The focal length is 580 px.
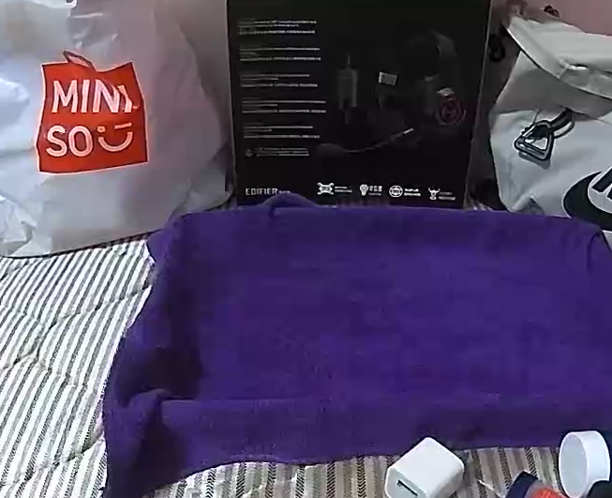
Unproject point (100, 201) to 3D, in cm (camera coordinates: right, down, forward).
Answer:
(-16.1, -4.4, 43.9)

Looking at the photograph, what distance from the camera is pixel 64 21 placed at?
0.336 metres

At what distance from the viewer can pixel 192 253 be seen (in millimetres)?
415

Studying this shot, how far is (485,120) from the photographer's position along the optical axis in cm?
51.2

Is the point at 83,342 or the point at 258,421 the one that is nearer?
the point at 258,421

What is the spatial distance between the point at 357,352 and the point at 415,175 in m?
0.214

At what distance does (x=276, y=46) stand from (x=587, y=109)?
0.259 m

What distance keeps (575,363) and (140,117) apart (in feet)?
1.123

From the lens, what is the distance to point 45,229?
44.9 centimetres

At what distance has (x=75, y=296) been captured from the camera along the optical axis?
1.375 ft

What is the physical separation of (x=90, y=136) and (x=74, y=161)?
2.5cm

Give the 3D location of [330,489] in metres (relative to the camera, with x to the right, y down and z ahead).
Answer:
(0.012, 0.119, 0.269)

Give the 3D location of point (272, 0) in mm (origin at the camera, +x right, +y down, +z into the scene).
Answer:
(-27, -201, 429)

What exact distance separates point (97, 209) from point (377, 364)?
256 mm

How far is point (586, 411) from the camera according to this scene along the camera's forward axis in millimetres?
269

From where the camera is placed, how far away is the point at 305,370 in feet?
1.103

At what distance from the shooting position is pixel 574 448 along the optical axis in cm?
25.7

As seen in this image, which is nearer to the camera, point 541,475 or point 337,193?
point 541,475

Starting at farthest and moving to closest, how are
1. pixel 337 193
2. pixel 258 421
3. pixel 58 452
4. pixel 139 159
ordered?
pixel 337 193 > pixel 139 159 > pixel 58 452 > pixel 258 421

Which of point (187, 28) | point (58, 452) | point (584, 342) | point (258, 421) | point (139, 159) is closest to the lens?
point (258, 421)

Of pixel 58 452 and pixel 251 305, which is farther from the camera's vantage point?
pixel 251 305

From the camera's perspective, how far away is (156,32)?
1.248 ft

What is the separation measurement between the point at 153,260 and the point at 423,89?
0.256 meters
